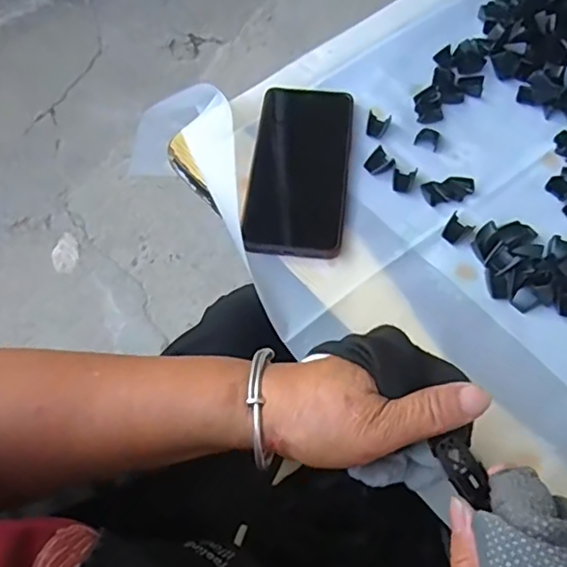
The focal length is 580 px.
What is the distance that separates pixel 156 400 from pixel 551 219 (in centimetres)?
33.0

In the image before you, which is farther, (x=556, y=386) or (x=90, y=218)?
(x=90, y=218)

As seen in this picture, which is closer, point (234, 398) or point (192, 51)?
point (234, 398)

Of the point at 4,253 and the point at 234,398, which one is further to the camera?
the point at 4,253

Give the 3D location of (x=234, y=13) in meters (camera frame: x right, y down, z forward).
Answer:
(-0.105, -0.574, 1.245)

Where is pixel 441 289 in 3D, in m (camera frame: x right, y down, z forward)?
(0.114, 0.004, 0.422)

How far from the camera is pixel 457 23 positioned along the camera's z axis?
556 mm

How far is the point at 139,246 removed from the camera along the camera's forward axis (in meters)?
1.000

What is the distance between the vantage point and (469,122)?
0.502 meters

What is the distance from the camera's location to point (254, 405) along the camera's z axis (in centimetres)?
28.6

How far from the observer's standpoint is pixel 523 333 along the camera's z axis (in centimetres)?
40.2

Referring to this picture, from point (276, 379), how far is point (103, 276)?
2.462 ft

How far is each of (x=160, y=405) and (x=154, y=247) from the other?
742mm

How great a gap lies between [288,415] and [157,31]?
113.7cm

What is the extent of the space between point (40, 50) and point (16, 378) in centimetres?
107.6

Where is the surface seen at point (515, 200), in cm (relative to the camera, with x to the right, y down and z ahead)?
(18.2, -6.5, 45.9)

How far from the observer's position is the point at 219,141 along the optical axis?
1.580 feet

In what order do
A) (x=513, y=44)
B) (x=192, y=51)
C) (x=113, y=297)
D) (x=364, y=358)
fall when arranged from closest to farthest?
(x=364, y=358) → (x=513, y=44) → (x=113, y=297) → (x=192, y=51)

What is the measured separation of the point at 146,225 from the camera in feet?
3.323

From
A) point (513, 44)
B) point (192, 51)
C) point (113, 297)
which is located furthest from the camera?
point (192, 51)

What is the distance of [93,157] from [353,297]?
80.1 cm

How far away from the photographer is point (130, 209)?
1021 mm

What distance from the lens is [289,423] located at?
11.00 inches
